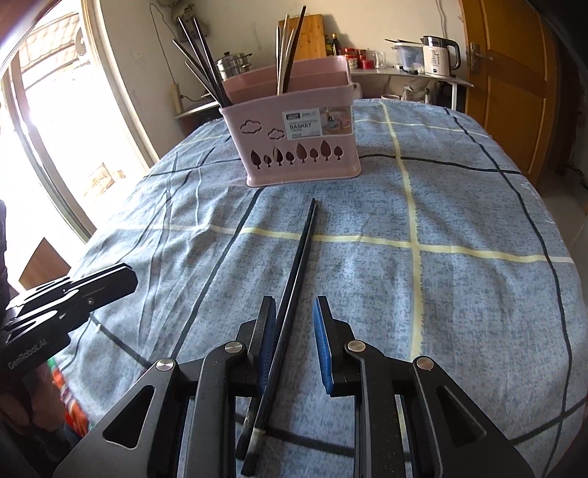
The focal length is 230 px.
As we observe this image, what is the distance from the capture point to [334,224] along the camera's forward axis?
205 millimetres

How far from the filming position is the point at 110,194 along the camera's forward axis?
2.611 metres

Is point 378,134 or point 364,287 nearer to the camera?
point 364,287

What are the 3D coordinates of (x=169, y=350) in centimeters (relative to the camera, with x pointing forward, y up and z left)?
(15.1, -8.5, 10.1)

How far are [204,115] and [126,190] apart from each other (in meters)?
1.953

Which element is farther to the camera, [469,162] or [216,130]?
[216,130]

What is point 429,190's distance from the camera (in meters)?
0.204

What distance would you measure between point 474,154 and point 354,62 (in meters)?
1.281

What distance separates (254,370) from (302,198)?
0.194 metres

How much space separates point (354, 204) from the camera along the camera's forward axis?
0.705ft

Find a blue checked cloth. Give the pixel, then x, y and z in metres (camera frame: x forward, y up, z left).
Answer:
(459, 206), at (0.180, 0.041, -0.168)

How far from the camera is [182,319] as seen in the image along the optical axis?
0.169 meters

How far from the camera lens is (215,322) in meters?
0.163

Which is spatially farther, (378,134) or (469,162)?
(378,134)

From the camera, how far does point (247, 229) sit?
0.221 m

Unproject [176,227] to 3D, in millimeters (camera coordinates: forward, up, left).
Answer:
(257, 25, 145)

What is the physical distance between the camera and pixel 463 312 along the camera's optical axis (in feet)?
0.398

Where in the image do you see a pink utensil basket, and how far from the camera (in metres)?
(297, 147), 0.236 metres
